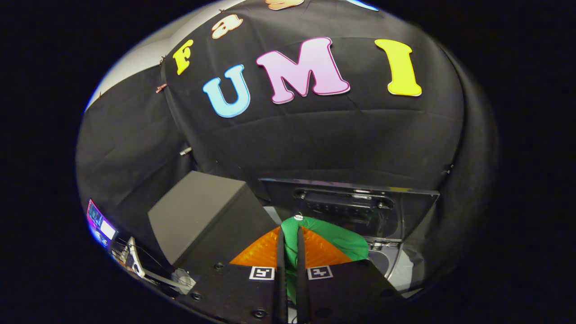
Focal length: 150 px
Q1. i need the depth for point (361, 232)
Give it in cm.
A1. That's 28.8 cm.

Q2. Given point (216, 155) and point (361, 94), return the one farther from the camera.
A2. Point (216, 155) is more distant.

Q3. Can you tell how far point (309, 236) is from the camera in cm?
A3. Depth: 11.5 cm.

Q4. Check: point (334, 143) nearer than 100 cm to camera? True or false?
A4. True

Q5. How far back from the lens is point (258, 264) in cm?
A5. Maybe 7.1 cm.

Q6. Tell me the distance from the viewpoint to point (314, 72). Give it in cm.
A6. About 47.5 cm from the camera.

